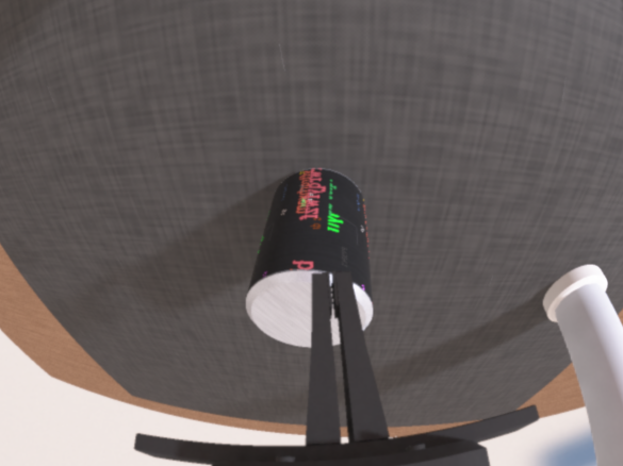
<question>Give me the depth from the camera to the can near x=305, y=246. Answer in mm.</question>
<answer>176 millimetres</answer>
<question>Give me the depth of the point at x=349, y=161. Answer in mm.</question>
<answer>238 millimetres</answer>
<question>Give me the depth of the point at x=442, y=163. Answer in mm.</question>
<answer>231 millimetres</answer>
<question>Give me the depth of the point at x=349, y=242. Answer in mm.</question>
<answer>188 millimetres</answer>
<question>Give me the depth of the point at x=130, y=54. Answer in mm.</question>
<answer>187 millimetres</answer>
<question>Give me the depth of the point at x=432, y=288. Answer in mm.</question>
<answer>325 millimetres</answer>
